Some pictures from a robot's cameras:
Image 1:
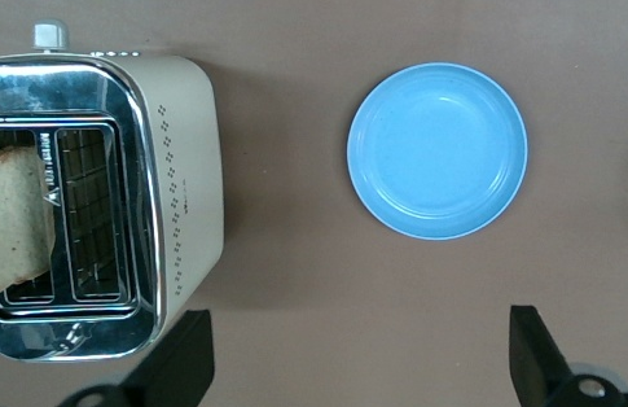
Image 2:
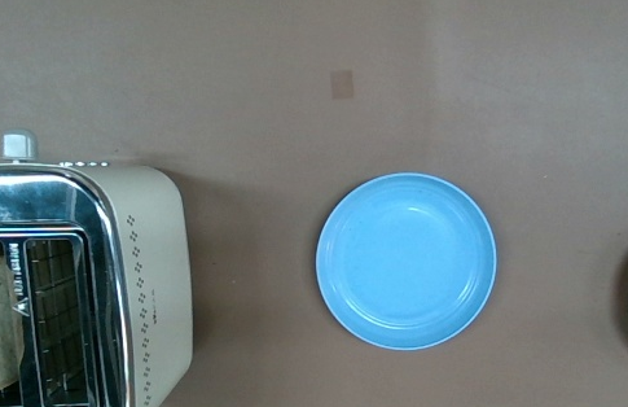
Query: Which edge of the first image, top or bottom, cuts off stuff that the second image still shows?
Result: Top
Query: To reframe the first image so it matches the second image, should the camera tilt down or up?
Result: Up
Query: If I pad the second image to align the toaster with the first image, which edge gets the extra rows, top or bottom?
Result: Bottom
